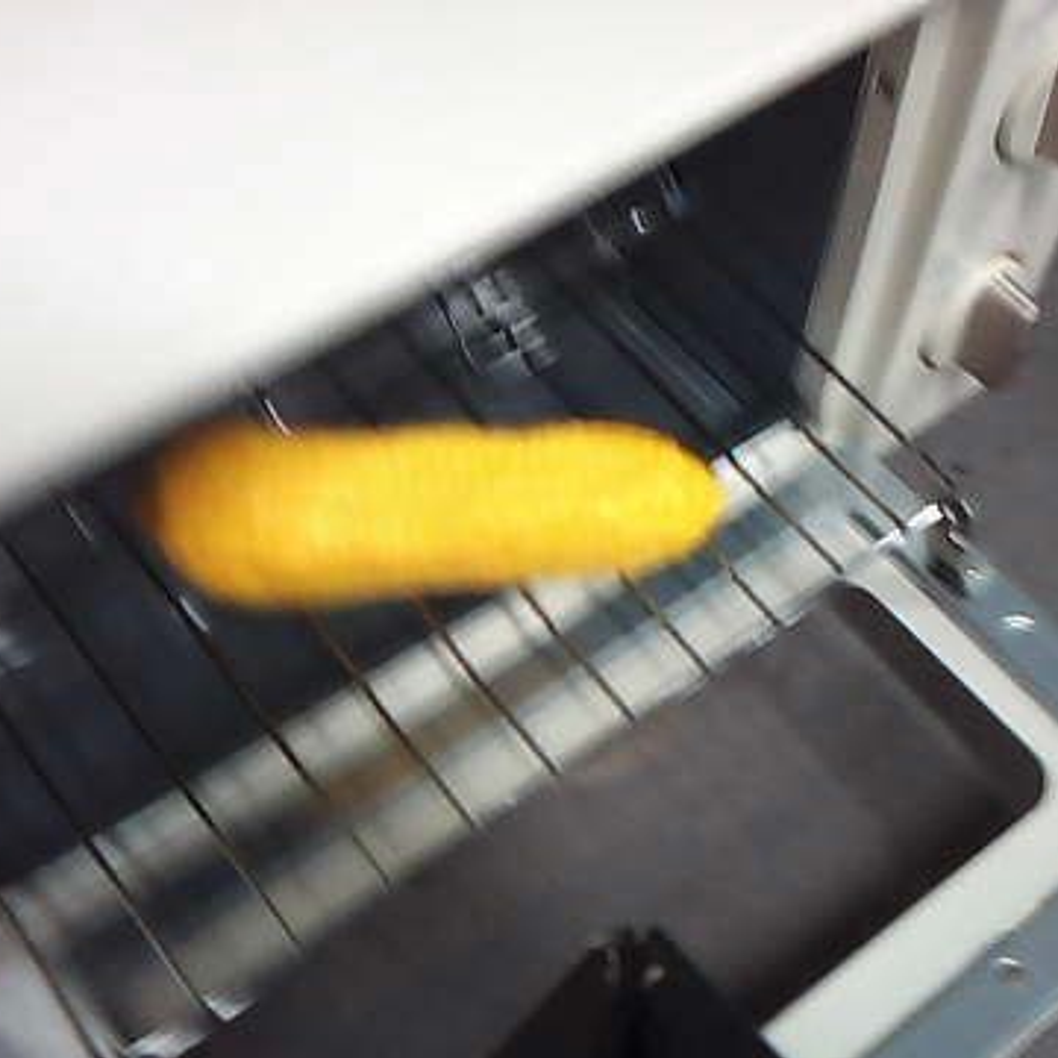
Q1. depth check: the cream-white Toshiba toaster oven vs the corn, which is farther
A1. That's the cream-white Toshiba toaster oven.

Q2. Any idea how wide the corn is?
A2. 35 mm, roughly.

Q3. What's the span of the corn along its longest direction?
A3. 127 mm or so.

